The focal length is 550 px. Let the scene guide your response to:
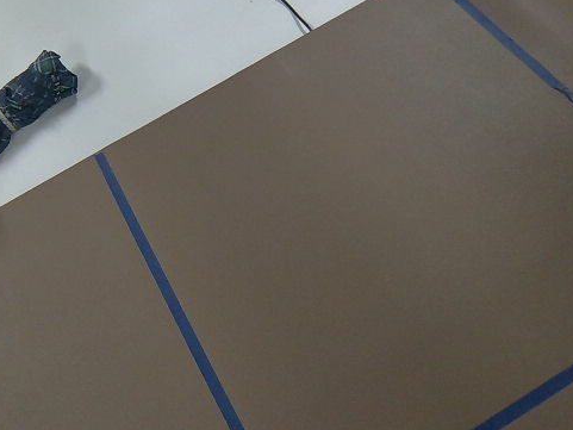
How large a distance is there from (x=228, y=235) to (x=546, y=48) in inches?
13.88

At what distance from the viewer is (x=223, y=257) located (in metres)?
0.492

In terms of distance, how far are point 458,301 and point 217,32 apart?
486mm

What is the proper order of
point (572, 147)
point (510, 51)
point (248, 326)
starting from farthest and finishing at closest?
point (510, 51) > point (572, 147) > point (248, 326)

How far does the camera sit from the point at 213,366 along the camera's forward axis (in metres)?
0.451

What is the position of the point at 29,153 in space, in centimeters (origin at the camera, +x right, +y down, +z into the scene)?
(-32.9, -7.9, 69.2)

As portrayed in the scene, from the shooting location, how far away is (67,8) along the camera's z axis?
0.799 metres

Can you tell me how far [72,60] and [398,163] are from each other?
49.4 cm

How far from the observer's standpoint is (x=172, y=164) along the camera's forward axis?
540mm

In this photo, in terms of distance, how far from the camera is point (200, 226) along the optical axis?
1.665 ft

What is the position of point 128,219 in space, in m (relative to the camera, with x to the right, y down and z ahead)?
(-0.151, 0.005, 0.520)

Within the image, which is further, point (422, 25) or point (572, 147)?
point (422, 25)

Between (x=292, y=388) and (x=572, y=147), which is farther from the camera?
(x=572, y=147)

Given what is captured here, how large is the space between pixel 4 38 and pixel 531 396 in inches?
31.49

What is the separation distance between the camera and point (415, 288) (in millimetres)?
461

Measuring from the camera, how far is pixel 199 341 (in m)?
0.461

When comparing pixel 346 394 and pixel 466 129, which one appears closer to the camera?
pixel 346 394

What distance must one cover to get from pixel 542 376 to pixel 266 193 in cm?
26.9

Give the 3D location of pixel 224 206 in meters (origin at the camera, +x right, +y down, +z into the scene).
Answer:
(-0.058, -0.008, 0.514)

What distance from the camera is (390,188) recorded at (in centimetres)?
50.2

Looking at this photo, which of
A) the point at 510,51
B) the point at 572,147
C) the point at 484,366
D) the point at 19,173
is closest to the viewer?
the point at 484,366

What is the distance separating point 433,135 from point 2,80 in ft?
1.929

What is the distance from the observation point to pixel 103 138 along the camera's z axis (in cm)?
68.8
